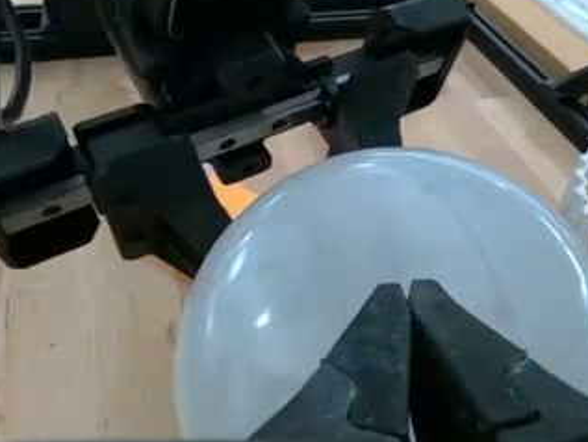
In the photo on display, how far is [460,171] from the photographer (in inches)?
5.01

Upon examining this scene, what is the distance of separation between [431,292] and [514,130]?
16.35 inches

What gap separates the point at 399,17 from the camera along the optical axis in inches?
8.08

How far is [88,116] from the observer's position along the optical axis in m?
0.470

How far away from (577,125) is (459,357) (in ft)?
1.448

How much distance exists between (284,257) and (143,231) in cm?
8.7

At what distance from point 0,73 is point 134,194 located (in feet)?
1.338

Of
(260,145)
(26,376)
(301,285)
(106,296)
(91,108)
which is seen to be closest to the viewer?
(301,285)

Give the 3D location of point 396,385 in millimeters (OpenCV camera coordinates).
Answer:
(12, 18, 67)

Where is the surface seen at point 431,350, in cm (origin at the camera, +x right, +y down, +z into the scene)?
(1.8, 1.7, 7.7)

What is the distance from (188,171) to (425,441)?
0.381ft

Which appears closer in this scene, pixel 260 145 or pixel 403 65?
pixel 403 65

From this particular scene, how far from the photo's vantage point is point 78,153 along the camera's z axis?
0.607 ft

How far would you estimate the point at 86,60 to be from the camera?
0.534 meters

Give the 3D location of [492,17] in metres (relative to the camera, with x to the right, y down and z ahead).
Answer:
(0.233, -0.238, 0.677)

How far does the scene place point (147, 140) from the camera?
0.185 m

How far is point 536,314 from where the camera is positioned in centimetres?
11.6

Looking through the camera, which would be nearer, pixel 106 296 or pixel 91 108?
pixel 106 296

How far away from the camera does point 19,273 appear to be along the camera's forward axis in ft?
1.140

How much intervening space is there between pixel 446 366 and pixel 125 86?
1.569 ft

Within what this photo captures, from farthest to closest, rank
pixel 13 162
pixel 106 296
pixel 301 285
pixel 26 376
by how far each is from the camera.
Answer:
pixel 106 296
pixel 26 376
pixel 13 162
pixel 301 285

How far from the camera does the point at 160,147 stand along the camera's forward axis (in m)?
0.177

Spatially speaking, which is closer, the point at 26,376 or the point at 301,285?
the point at 301,285
